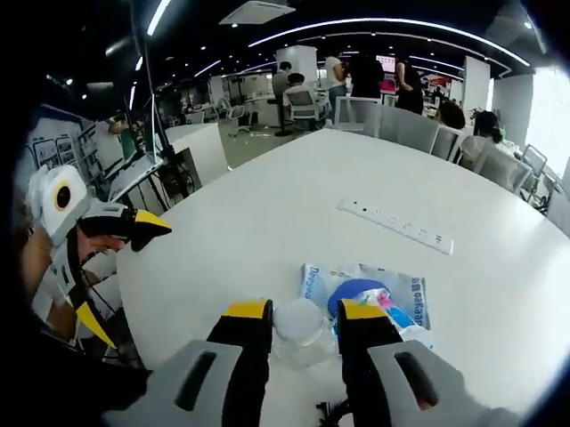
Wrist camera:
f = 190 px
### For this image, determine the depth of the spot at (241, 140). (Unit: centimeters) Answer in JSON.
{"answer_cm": 362.8}

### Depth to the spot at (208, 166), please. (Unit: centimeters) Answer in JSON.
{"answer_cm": 202.8}

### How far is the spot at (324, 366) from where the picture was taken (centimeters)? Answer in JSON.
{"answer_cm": 20.7}

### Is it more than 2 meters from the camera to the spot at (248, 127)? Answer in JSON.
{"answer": true}

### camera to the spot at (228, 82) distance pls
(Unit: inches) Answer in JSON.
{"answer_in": 164.6}

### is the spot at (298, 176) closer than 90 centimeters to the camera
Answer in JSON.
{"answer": true}

